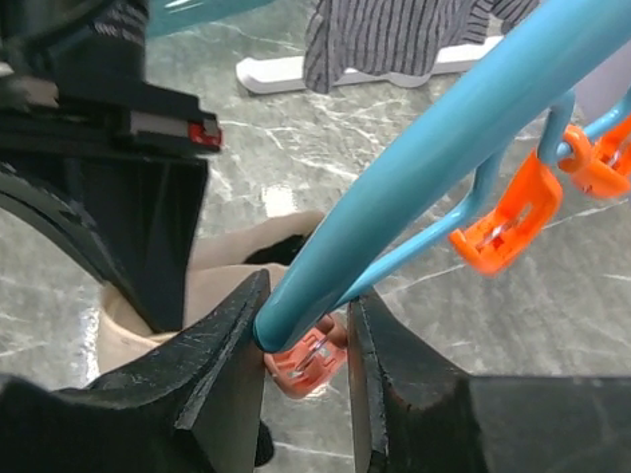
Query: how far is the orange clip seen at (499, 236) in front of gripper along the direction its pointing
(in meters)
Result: 0.021 meters or so.
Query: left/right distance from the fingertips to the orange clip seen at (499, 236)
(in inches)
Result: Roughly 2.3 inches to the right.
